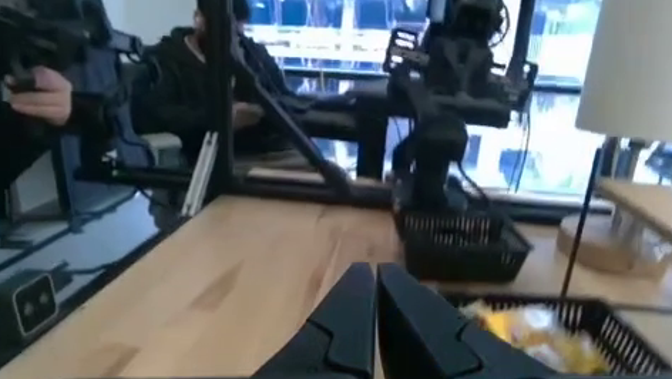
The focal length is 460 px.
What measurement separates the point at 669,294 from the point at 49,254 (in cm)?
253.2

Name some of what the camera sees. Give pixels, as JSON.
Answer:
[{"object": "person", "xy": [47, 100]}]

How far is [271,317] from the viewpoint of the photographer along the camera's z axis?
45.9 centimetres

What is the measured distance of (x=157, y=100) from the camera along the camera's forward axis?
5.570ft

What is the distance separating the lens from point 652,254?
585mm

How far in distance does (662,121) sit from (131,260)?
2.166 feet

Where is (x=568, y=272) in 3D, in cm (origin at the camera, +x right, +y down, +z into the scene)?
(25.8, 9.2, 50.7)

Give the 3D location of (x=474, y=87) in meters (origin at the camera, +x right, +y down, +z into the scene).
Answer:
(0.167, -0.122, 0.557)

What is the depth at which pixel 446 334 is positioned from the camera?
0.069 meters

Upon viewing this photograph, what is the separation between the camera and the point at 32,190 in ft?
9.061

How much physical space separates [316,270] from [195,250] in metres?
0.161

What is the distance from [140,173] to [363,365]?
2.867ft

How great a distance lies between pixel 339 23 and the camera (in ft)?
10.401

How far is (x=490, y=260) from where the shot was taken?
1.737 ft

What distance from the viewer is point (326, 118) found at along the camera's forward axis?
4.292ft

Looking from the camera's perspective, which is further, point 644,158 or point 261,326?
point 644,158

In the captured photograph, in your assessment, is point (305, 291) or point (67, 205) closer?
point (305, 291)

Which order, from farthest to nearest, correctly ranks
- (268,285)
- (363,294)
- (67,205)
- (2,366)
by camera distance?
(67,205) → (268,285) → (2,366) → (363,294)
